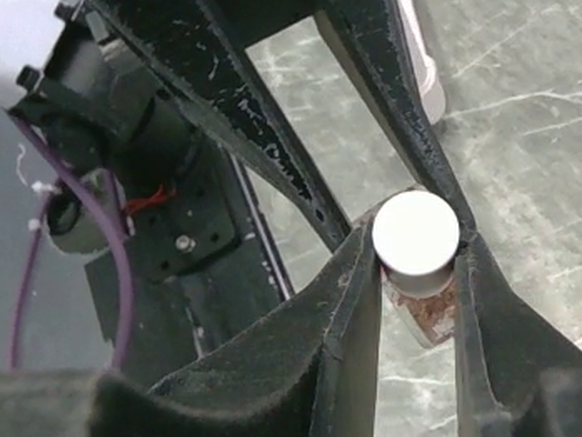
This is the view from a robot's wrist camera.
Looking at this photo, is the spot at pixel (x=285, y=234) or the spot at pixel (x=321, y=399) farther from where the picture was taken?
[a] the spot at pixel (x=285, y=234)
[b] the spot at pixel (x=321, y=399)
a
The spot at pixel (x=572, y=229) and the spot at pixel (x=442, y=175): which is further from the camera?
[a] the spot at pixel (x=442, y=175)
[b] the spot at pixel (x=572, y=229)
b
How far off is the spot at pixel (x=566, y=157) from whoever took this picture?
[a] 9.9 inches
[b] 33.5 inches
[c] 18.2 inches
c
